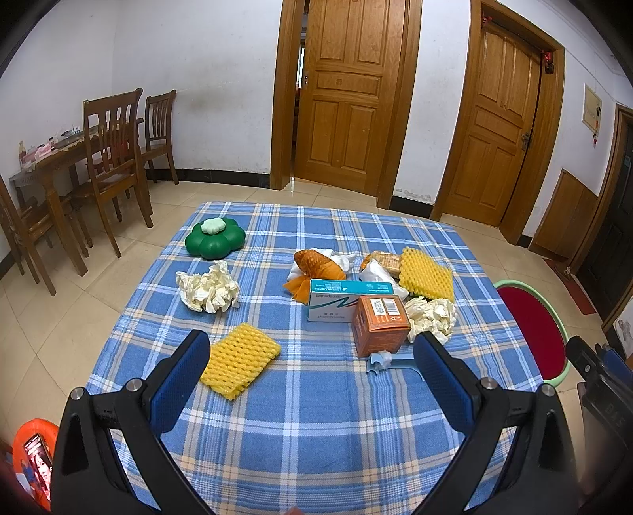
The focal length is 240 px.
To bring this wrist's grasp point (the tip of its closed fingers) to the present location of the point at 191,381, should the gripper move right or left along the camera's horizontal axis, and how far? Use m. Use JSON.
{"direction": "left", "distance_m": 0.049}

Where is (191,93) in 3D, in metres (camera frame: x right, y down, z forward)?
(-1.038, -1.435, 1.511)

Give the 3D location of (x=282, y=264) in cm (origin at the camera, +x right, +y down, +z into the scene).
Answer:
(-4.4, 0.2, 34.7)

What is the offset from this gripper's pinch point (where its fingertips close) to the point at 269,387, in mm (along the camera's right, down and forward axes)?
(-41, 82, 73)

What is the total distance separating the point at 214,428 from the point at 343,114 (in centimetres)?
208.4

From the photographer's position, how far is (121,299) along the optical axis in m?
0.927

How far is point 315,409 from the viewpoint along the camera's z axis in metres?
0.190

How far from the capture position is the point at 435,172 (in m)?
1.582

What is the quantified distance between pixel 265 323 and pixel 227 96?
1.971 meters

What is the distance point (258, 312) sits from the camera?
27.3 centimetres

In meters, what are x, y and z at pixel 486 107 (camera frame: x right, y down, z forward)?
(1.416, -1.263, 1.299)

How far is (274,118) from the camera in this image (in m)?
1.595

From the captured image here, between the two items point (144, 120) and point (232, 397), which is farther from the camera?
point (144, 120)

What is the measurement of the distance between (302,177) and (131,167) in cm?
149.0

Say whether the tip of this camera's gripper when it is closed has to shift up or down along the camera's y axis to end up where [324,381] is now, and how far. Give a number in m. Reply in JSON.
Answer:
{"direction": "down", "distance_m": 0.079}

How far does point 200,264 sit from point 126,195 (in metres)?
2.237

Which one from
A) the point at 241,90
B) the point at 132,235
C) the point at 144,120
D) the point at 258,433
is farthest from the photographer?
the point at 144,120

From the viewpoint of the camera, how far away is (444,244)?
432 mm

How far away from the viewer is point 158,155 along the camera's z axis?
1.657 meters

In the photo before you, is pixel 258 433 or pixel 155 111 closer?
pixel 258 433

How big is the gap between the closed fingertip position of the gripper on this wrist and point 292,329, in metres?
0.137

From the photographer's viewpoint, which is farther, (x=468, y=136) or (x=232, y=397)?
(x=468, y=136)

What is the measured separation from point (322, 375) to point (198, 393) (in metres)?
0.122

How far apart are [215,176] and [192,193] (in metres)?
0.267

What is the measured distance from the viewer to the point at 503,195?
5.670 feet

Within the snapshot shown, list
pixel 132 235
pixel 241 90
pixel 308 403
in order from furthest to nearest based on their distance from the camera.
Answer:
pixel 241 90, pixel 132 235, pixel 308 403

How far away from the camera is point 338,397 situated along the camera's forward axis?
0.201 m
